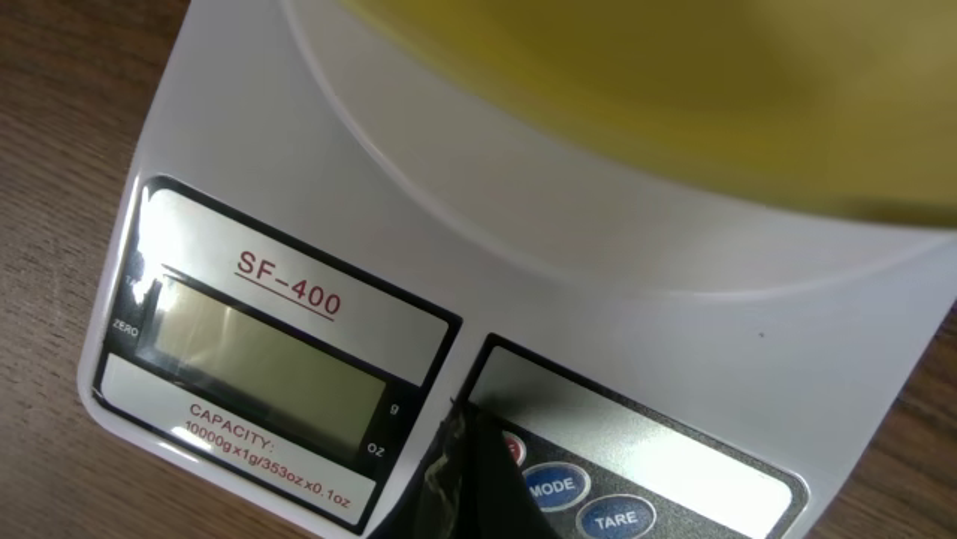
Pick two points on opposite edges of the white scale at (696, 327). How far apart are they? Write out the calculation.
Real span ≈ 15.2 cm
Edges: (125, 191), (851, 468)
Apparent span = √((851 − 125)² + (468 − 191)²) = 777 px
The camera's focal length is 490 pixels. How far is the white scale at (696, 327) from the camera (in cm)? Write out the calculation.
Distance from the camera = focal length × real span / apparent span = 490 × 15.2 / 777 = 9.6 cm
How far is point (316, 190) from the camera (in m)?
0.093
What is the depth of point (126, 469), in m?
0.126
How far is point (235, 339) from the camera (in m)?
0.101
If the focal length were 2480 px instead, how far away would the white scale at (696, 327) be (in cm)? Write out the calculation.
Distance from the camera = focal length × real span / apparent span = 2480 × 15.2 / 777 = 48.5 cm
